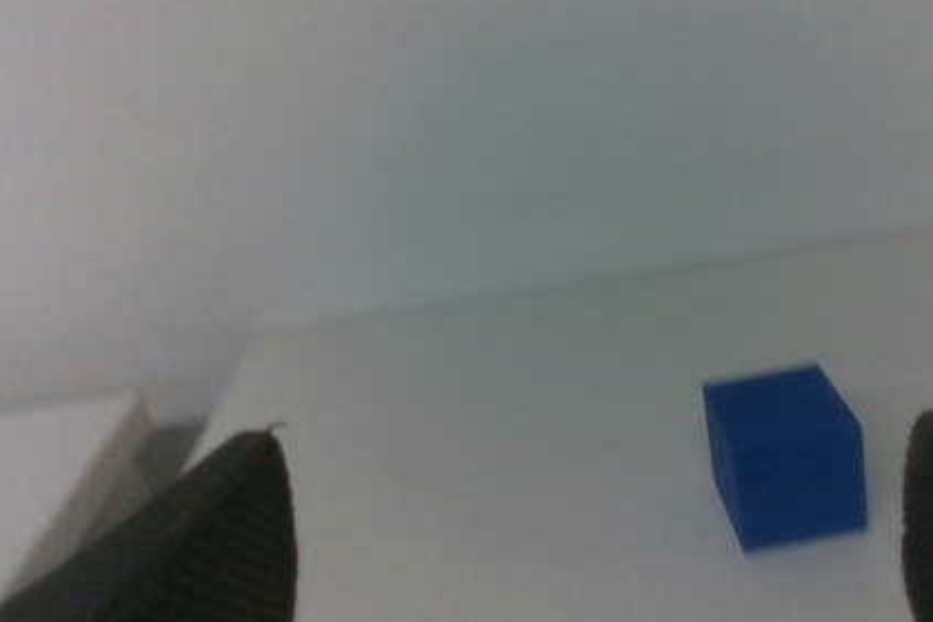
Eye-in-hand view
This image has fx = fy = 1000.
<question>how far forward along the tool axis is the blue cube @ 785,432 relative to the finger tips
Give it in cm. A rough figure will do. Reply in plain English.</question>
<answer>To be level with the blue cube @ 785,432, the gripper must still advance 23 centimeters.</answer>
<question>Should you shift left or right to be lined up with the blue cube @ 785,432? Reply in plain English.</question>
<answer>The blue cube @ 785,432 is positioned to the gripper's right.</answer>
